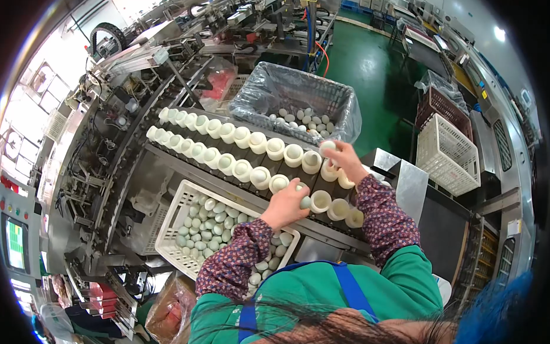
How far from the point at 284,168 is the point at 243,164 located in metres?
0.14

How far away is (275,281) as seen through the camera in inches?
12.45

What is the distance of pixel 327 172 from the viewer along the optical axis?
1.792 feet

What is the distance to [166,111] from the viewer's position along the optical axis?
26.65 inches

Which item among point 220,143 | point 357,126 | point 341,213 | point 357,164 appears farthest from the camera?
point 357,126

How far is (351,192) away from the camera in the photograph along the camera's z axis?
0.55 metres

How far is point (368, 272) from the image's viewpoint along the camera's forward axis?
0.860 ft

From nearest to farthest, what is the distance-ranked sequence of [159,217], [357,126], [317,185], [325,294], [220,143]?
[325,294] → [317,185] → [220,143] → [357,126] → [159,217]

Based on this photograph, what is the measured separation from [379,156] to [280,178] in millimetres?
392

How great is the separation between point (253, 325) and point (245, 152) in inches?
20.78

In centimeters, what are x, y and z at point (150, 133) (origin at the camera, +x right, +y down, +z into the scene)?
(-55.1, -18.3, 65.4)

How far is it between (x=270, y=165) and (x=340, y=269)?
398 millimetres

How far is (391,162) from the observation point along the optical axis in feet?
1.91

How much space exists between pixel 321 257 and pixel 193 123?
26.60 inches

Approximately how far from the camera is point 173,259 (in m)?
0.54

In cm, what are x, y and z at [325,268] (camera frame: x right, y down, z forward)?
(10.3, 19.4, 32.0)

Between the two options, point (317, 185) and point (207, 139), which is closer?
point (317, 185)

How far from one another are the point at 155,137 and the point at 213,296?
669 millimetres

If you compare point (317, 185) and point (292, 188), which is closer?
point (292, 188)

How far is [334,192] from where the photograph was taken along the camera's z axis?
0.55 metres

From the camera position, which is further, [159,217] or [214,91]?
[214,91]

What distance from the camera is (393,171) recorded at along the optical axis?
562mm

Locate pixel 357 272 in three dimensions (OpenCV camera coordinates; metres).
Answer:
(0.157, 0.187, 0.276)
